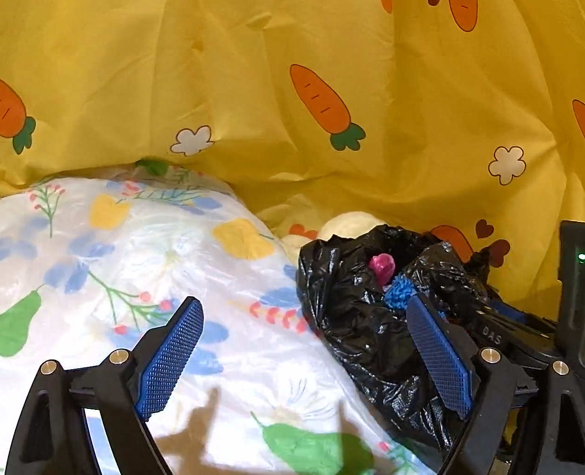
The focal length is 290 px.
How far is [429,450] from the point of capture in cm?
15.2

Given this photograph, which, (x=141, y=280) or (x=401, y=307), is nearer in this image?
(x=401, y=307)

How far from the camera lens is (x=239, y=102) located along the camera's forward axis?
15.12 inches

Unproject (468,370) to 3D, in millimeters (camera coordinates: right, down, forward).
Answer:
(49, 39, 62)

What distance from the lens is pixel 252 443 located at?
0.156 meters

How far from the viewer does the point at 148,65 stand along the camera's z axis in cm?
25.7

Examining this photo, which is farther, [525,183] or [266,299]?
[525,183]

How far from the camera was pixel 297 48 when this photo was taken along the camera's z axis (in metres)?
0.364

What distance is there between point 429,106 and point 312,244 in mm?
301

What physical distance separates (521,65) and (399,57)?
200 millimetres

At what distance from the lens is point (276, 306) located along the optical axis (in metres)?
0.282

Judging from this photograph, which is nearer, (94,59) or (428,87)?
(94,59)

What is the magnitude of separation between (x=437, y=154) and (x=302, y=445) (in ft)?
1.473

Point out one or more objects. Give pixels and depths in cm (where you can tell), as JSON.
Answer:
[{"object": "yellow cloth", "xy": [262, 68], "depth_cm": 39.6}, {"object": "net", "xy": [398, 291]}, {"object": "floral plastic bag", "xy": [100, 277], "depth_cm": 24.1}]

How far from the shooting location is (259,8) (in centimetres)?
33.2

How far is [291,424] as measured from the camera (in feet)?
0.577

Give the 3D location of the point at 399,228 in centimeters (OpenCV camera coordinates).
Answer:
(14.0, -1.1, 35.0)

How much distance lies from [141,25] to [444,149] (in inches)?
18.76
